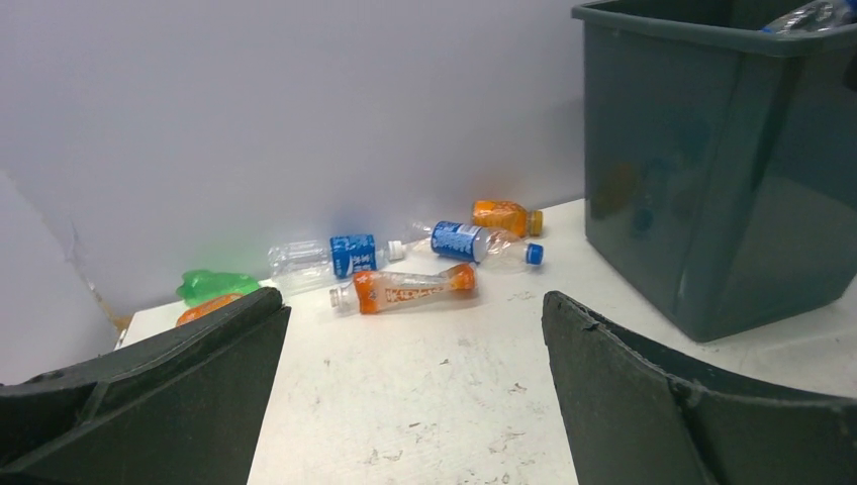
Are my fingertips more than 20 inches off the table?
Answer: no
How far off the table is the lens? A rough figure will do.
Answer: The camera is at 17 inches.
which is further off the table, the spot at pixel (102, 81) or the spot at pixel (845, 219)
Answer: The spot at pixel (102, 81) is higher.
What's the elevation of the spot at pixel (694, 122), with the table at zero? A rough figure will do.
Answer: It's 10 inches up.
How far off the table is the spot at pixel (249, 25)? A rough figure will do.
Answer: Its height is 15 inches.
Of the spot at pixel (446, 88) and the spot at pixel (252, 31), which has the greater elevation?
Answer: It's the spot at pixel (252, 31).
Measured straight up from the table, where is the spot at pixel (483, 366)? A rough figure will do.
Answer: It's 0 inches up.
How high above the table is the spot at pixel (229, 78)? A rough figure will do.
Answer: Its height is 13 inches.
